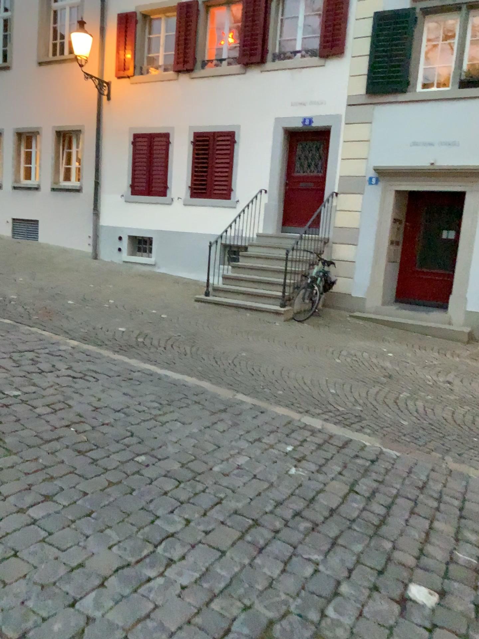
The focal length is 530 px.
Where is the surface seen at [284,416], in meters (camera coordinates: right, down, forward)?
(0.38, 0.86, 4.36)

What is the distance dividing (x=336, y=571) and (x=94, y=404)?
2.23 meters

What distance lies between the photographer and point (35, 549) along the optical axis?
2123 millimetres

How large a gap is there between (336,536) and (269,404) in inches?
81.3

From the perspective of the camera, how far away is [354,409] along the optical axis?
484 cm

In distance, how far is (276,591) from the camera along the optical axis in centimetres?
208

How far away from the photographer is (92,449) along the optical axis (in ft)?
10.3

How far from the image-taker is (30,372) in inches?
172

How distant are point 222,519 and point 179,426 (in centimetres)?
123

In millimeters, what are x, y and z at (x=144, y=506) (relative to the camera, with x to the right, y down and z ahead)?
(-458, 947, 2582)

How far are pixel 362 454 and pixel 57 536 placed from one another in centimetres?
229

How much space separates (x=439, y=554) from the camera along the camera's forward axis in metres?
2.59

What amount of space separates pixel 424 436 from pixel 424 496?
1255 mm

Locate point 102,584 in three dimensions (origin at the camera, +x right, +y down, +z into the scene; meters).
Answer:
(-0.51, 1.01, 1.97)

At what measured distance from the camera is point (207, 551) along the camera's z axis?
2283 millimetres

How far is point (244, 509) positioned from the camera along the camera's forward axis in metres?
2.72

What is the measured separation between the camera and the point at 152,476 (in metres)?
2.91
